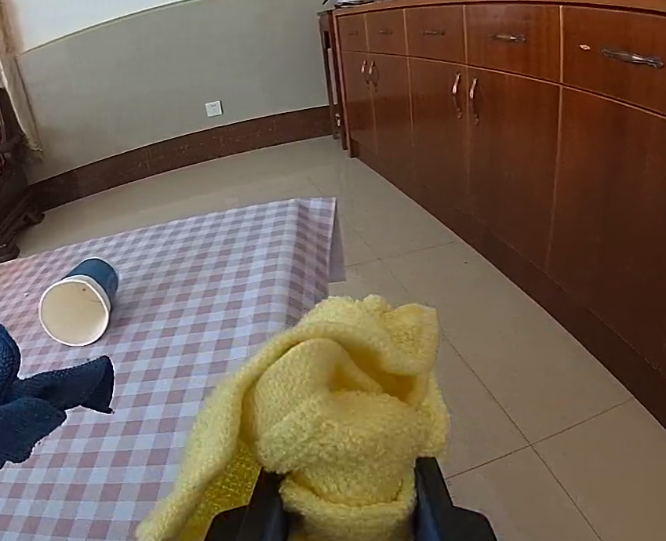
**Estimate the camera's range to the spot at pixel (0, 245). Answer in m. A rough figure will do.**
About 1.9 m from the camera.

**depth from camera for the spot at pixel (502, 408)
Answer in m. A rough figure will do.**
That's 0.9 m.

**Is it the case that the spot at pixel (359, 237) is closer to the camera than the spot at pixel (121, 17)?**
yep

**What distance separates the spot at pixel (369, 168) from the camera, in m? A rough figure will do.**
The depth is 2.2 m.

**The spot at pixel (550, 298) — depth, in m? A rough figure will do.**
Close to 1.1 m.

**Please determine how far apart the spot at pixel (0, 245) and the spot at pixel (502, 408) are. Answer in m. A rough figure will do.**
I'd say 2.2 m.

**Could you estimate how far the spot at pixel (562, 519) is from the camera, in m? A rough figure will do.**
Estimated at 0.6 m.

